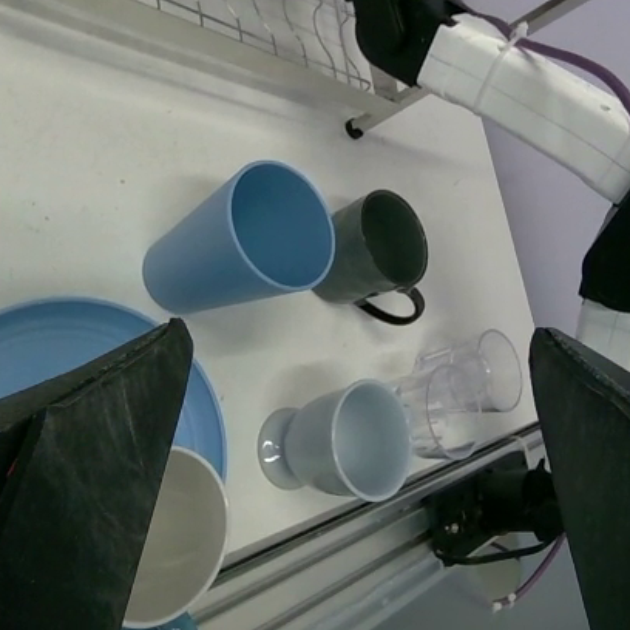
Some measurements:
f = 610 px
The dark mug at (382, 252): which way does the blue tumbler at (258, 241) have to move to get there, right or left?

right

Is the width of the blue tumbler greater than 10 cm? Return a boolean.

false

